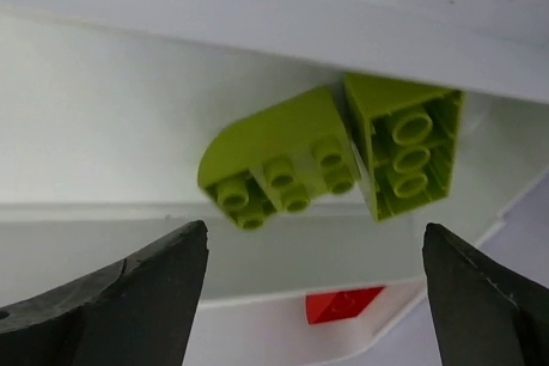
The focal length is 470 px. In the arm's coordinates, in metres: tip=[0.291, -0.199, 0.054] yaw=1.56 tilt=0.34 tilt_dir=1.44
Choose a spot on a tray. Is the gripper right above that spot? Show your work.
Tray: at (58, 92)
Going straight down, the gripper lands at: (301, 198)
Gap right in the image ~ -0.058 m
Gap up in the image ~ 0.046 m
Image right, in the arm's axes = (cos(yaw), sin(yaw)) = (cos(1.56), sin(1.56)) = (0.011, 1.000)
Image up, in the arm's axes = (-sin(yaw), cos(yaw)) = (-1.000, 0.011)
Move = gap right * image right + gap up * image up = -0.058 * (0.011, 1.000) + 0.046 * (-1.000, 0.011) = (-0.047, -0.057) m
Target = tip + move = (0.291, -0.199) + (-0.047, -0.057) = (0.244, -0.256) m
Length of the move = sqrt((-0.047)**2 + (-0.057)**2) = 0.074 m
Lined up (within 0.02 m)? 0.074 >= 0.02, so no
